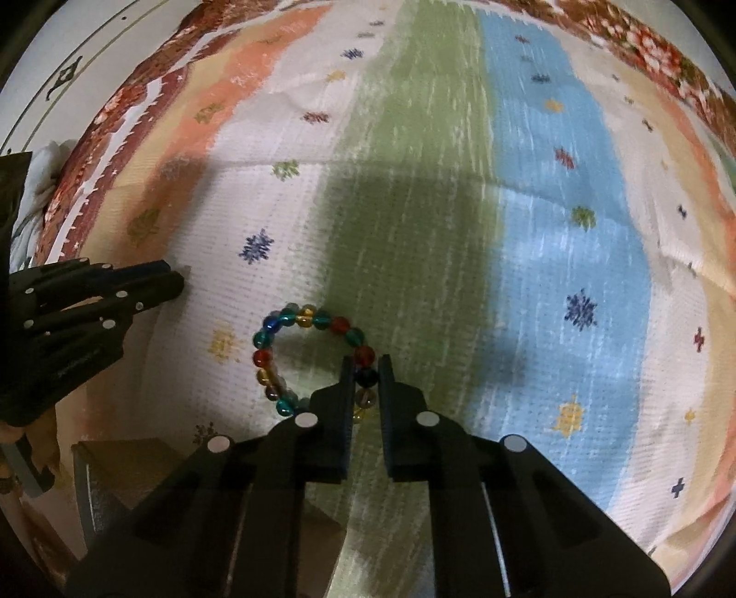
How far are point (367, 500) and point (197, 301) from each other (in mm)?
150

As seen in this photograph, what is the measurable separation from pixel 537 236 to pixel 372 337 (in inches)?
4.28

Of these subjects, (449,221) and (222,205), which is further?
(222,205)

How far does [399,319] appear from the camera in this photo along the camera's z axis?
0.137 metres

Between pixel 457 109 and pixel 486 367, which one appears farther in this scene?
pixel 457 109

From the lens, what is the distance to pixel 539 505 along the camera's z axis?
39 mm

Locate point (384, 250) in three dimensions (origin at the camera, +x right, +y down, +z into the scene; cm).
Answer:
(0.9, -2.4, 14.7)

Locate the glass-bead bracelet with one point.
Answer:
[294,354]

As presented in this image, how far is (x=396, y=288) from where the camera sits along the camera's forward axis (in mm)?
141

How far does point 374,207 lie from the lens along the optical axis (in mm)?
154

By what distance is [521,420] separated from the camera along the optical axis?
0.115 meters

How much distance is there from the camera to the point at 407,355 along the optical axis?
0.434 feet

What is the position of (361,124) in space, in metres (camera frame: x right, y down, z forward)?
(-0.004, -0.124, 0.175)

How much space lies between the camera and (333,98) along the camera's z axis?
18.8 cm

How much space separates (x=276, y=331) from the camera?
140 mm

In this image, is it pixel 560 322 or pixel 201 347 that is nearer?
pixel 560 322

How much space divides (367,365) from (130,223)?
0.248 metres

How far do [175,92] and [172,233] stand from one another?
29.6 centimetres
